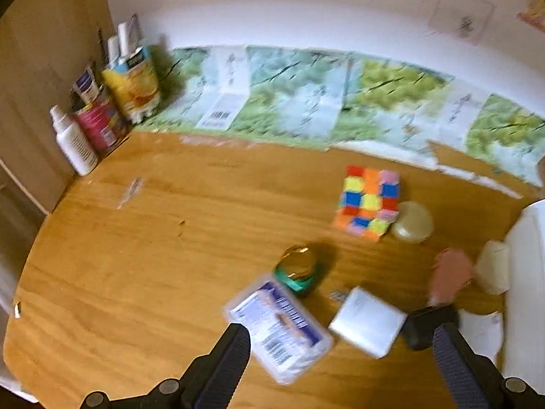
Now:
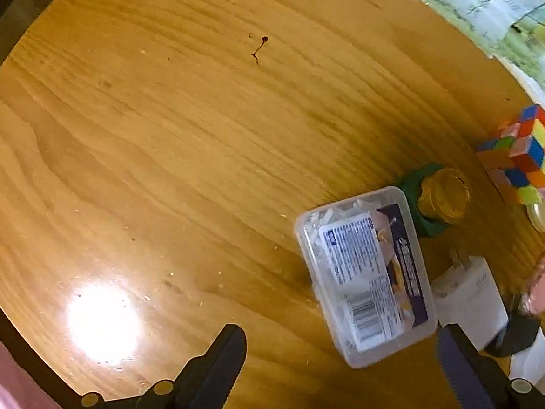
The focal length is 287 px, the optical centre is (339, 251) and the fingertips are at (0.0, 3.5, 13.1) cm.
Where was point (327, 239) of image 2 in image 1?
[238, 314]
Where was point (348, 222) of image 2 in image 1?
[246, 302]
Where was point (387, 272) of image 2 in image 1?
[278, 320]
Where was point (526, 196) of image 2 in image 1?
[376, 228]
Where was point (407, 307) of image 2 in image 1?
[301, 335]
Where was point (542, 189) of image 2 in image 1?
[378, 217]
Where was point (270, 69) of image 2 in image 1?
[191, 239]
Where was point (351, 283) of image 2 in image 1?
[259, 333]
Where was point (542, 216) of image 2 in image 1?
[411, 231]
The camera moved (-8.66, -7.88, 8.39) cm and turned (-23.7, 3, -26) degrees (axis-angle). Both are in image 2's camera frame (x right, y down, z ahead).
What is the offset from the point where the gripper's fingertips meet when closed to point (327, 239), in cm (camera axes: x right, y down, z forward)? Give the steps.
Match in image 1: (238, 314)
Lens distortion: too large to triangulate
Depth ≈ 13.9 cm
Right of the camera = (x - centre x) × depth / focal length = (327 - 339) × 13.9 / 287 = -0.6 cm
Down from the camera = (y - centre y) × depth / focal length = (239 - 251) × 13.9 / 287 = -0.6 cm
From the fingertips = (right, down, depth) - fingertips = (-0.6, -0.6, 13.9) - (0.0, 3.5, 13.1) = (-0.6, -4.1, 0.8) cm
Would the fingertips close on that exact spot? no
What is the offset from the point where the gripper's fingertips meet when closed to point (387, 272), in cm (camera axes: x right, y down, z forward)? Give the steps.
Match in image 1: (278, 320)
Lens distortion: small
With the camera's turn undone = (278, 320) rotated by (23.7, -3, 26) degrees = (264, 165)
Shift in x = 264 - 387 = -123 px
Pixels from centre = 264 - 339 = -75 px
Depth = (focal length × move right - pixels from centre × move ahead) / shift = (287 × (-8.66) - (-75) × 8.39) / (-123) = (-2485.42 - (-629.25)) / (-123) = -1856.17 / (-123) = 15.1 cm
Right of the camera = (x - centre x) × depth / focal length = (387 - 339) × 15.1 / 287 = 2.5 cm
Down from the camera = (y - centre y) × depth / focal length = (272 - 251) × 15.1 / 287 = 1.1 cm
From the fingertips = (right, down, depth) - fingertips = (2.5, 1.1, 15.1) - (0.0, 3.5, 13.1) = (2.5, -2.4, 2.0) cm
Would the fingertips close on that exact spot? no
